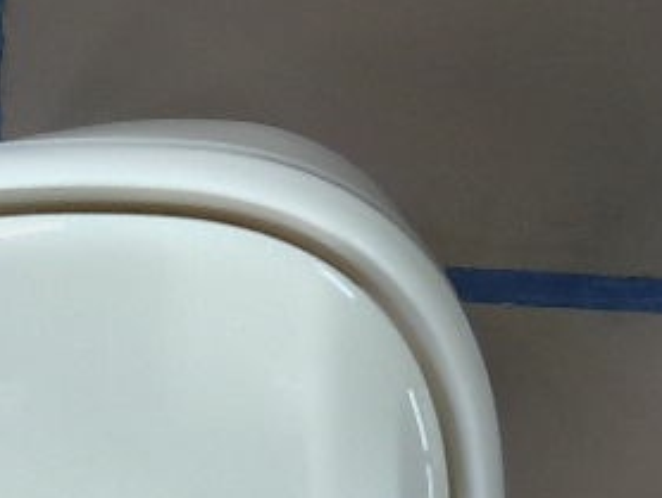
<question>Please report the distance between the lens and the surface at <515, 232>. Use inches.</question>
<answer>About 11.8in from the camera.</answer>
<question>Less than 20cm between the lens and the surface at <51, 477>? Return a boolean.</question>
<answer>true</answer>
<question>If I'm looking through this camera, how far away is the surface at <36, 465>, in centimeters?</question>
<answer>Around 17.2cm.</answer>
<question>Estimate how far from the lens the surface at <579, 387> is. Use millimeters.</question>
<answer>Its depth is about 307mm.</answer>
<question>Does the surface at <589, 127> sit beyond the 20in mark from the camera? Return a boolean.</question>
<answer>false</answer>
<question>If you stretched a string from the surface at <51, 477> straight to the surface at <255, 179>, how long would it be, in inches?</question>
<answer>Straight line: 2.2in.</answer>
